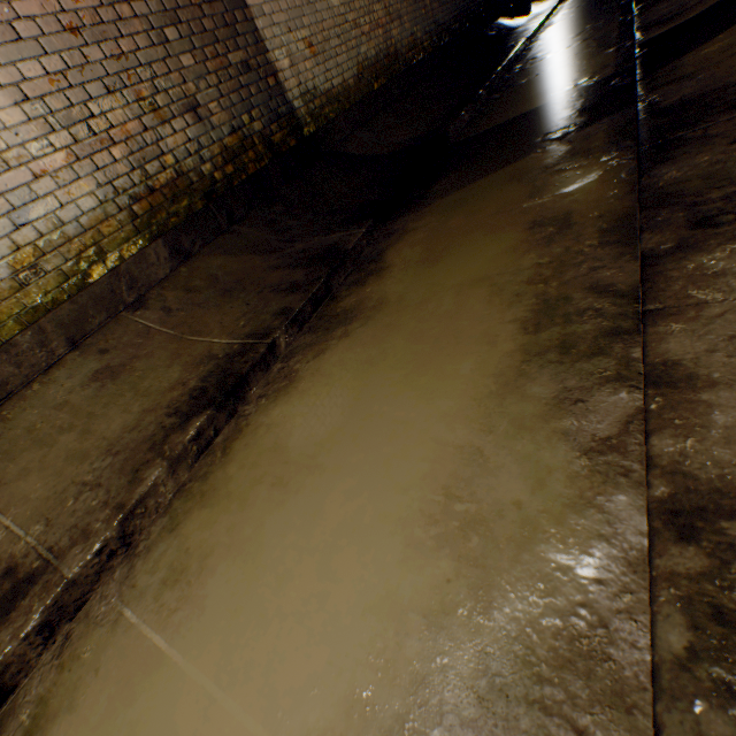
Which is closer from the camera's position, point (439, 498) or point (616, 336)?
point (439, 498)

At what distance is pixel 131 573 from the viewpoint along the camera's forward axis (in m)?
1.36

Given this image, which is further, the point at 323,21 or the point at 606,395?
the point at 323,21

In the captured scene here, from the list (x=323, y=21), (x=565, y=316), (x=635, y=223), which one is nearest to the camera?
(x=565, y=316)

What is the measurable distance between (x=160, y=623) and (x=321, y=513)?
59 centimetres

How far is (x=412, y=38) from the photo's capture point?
21.2 feet

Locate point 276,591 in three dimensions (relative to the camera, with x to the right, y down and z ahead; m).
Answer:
(-0.26, 0.64, 1.05)

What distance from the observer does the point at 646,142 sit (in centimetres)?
179

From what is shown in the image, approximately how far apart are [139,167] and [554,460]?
137 inches

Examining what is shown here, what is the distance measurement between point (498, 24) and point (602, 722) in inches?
527

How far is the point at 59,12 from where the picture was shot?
8.08 feet

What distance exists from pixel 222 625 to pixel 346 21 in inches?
263

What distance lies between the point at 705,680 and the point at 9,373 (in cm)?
311

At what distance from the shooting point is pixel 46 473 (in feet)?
5.98

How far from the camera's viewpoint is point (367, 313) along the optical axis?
6.67 feet

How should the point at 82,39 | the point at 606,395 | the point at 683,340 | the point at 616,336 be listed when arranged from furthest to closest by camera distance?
the point at 82,39 > the point at 616,336 > the point at 606,395 > the point at 683,340

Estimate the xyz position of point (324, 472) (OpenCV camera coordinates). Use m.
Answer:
(-0.15, 0.37, 1.31)

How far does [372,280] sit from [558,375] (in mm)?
1423

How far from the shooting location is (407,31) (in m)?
6.33

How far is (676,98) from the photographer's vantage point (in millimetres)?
1987

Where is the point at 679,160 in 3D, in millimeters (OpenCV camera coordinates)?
(1293, -863, 1529)

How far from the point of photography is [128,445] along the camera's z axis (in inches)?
70.8

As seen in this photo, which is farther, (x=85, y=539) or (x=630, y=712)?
(x=85, y=539)
